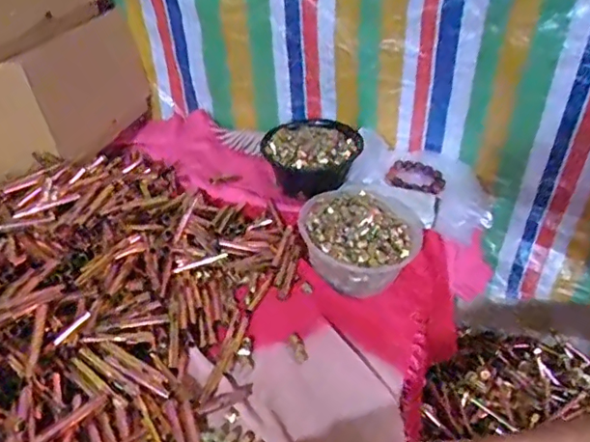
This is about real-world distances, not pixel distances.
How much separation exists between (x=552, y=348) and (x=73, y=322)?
38.49 inches

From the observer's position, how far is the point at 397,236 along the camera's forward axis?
707mm

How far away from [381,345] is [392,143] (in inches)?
16.61

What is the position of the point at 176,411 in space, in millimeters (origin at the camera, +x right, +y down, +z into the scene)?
(-122, 196, 553)

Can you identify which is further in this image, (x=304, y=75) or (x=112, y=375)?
(x=304, y=75)

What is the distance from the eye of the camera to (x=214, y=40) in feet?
3.00

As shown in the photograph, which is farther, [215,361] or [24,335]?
[215,361]

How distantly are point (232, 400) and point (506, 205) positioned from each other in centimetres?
61.6

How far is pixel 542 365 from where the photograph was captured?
105.3 cm

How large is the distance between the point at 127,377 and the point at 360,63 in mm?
580

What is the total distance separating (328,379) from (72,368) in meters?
0.28

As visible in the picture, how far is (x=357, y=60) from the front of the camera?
85.3cm

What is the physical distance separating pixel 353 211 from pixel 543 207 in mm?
407

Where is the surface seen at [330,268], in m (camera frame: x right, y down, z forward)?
(0.045, 0.061, 0.687)

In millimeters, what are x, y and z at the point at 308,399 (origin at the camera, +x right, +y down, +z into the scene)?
(15, 193, 584)

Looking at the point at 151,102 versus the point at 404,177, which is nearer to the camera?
the point at 404,177

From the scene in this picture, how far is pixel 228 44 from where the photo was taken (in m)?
0.91

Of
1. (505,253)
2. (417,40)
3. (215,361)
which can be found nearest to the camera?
(215,361)

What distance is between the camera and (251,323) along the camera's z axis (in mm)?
675

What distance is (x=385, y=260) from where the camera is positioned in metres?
0.67

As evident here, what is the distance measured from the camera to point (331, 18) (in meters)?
0.84

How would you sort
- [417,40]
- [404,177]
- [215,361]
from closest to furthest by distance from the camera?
[215,361], [417,40], [404,177]

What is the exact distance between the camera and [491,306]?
3.656 ft
